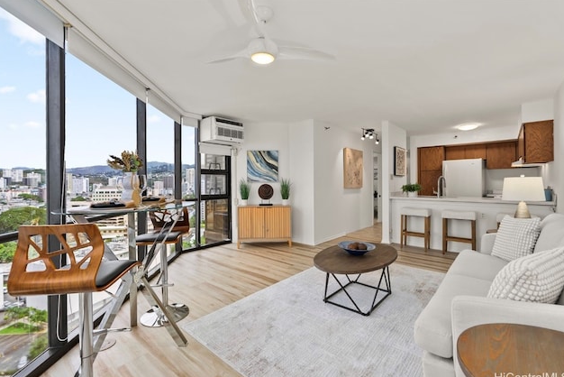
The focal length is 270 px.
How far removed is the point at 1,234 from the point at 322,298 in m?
2.52

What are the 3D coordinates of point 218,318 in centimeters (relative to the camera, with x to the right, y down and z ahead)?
(-57, 116, 237)

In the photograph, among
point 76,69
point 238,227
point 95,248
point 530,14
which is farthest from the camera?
point 238,227

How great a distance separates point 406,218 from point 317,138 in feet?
7.41

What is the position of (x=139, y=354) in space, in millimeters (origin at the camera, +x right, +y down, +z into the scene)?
(-1032, 1194, 1912)

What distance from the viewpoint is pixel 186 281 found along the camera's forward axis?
3275 mm

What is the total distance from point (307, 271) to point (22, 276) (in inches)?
115

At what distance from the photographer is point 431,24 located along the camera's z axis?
202cm

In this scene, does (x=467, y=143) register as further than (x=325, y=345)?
Yes

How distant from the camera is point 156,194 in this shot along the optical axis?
3663 millimetres

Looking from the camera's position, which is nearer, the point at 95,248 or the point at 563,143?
the point at 95,248

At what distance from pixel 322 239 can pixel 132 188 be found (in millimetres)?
3949

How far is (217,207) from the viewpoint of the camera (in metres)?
5.13

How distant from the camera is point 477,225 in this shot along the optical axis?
438cm

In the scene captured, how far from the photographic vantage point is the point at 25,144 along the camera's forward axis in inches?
69.4

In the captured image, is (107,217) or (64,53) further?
(107,217)

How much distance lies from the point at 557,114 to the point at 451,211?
5.91 feet

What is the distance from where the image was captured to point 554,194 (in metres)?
3.66

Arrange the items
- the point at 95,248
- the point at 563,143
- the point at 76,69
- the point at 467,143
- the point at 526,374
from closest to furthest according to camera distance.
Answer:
the point at 526,374, the point at 95,248, the point at 76,69, the point at 563,143, the point at 467,143

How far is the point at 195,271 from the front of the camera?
12.0 ft

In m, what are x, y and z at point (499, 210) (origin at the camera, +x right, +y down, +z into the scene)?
(3.40, 0.35, 4.19)

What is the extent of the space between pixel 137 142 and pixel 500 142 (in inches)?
276

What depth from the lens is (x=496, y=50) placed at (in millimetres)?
2442
